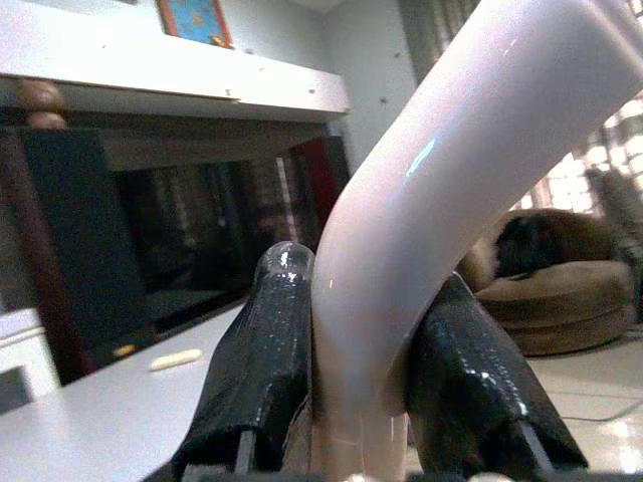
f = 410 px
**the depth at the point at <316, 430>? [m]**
about 0.075 metres

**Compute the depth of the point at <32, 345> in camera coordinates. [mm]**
about 936 millimetres

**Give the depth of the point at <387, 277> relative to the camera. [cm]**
about 6.3 centimetres

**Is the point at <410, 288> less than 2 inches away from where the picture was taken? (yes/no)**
no

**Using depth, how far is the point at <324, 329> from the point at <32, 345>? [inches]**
about 43.9 inches

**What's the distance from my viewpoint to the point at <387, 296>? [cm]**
about 6.4 centimetres

